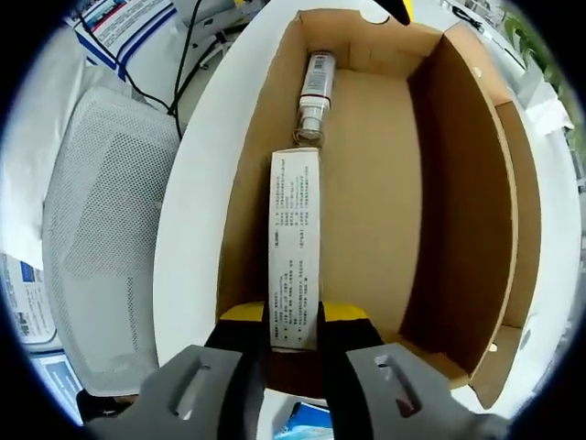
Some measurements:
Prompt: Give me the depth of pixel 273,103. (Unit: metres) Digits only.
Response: 0.110

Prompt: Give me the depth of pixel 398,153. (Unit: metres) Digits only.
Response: 0.158

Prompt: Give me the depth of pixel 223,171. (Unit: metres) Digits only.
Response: 0.189

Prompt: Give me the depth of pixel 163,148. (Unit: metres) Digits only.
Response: 0.205

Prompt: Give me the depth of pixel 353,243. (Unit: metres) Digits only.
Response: 0.155

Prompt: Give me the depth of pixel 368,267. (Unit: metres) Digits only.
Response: 0.149

